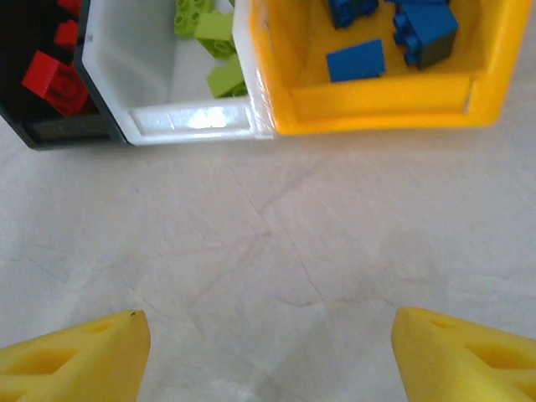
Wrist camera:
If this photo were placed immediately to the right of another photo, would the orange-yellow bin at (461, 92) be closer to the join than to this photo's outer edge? No
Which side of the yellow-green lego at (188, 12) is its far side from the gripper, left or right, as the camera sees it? Left
